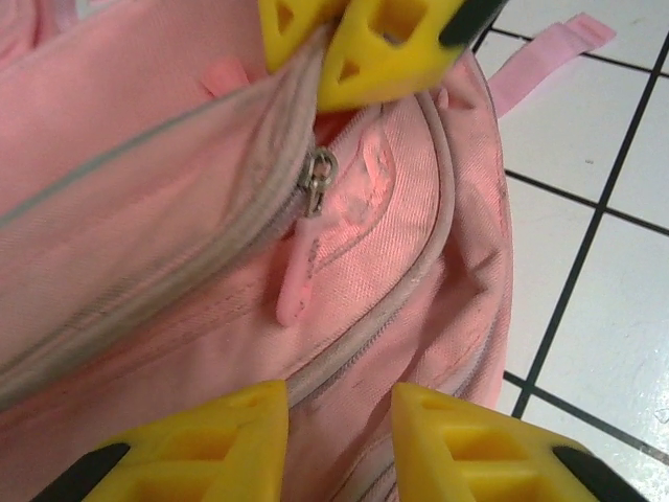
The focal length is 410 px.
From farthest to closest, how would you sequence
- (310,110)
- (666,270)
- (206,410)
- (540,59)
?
1. (540,59)
2. (666,270)
3. (310,110)
4. (206,410)

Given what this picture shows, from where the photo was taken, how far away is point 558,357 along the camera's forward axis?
181 millimetres

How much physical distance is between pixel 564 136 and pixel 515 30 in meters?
0.086

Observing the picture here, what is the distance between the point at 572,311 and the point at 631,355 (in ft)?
0.094

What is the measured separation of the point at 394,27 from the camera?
0.093 m

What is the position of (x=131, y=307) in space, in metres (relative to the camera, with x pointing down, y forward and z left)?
(0.014, 0.103, 0.050)

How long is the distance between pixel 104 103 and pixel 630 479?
251 millimetres

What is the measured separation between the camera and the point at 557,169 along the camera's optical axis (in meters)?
0.219

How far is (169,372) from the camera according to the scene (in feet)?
0.368

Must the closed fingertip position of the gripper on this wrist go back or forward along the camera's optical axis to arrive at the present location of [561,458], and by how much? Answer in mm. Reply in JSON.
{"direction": "back", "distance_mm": 32}

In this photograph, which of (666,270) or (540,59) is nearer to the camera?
(666,270)

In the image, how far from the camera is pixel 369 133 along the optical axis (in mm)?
126

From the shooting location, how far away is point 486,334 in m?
0.133

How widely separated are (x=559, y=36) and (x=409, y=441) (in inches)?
10.97

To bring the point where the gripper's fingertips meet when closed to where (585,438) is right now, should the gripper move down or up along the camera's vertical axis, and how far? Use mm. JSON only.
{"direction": "down", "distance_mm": 42}

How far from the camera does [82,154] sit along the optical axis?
6.03 inches

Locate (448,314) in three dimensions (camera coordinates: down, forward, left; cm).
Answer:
(2.0, 13.6, -3.8)

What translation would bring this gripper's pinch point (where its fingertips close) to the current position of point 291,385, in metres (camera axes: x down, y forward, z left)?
(0.001, 0.015, 0.012)

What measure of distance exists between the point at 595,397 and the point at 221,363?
0.156m

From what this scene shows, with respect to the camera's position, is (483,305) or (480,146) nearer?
(483,305)

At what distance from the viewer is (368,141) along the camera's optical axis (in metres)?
0.125

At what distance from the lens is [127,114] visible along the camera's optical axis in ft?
0.514

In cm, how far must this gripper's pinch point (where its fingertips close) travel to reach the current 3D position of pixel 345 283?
3.5

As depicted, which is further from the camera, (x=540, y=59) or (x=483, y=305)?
(x=540, y=59)

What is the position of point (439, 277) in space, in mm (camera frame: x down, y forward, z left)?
(8, 144, -37)

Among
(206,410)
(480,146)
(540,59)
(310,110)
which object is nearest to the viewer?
(206,410)

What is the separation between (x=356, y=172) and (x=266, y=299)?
0.045 metres
